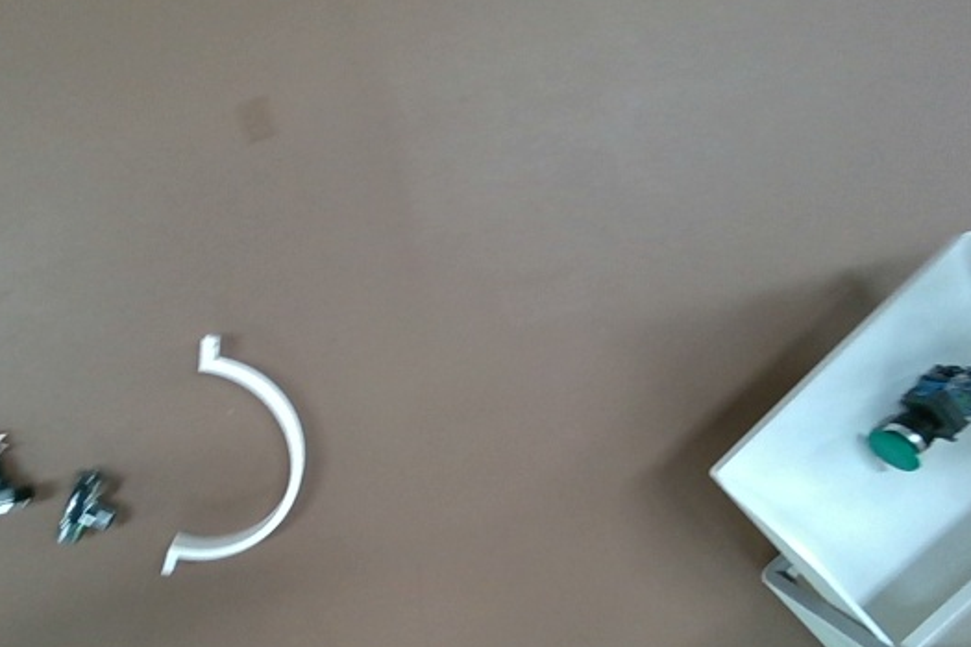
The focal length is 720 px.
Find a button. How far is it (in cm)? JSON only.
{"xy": [910, 426], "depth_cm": 50.2}
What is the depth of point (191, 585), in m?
0.59
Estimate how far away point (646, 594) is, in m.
0.62
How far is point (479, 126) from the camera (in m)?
0.54
